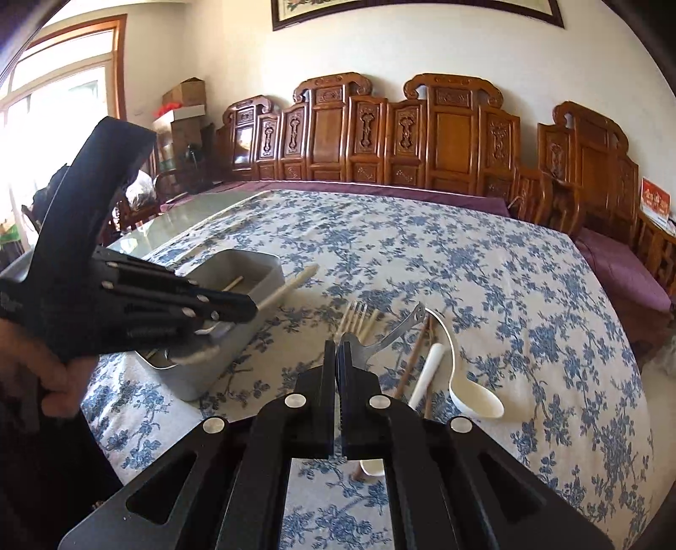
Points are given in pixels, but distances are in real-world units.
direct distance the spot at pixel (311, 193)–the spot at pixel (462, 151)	834 mm.
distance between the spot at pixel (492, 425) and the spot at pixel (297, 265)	353 mm.
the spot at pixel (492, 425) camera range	175 mm.
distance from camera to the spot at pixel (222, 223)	629 mm.
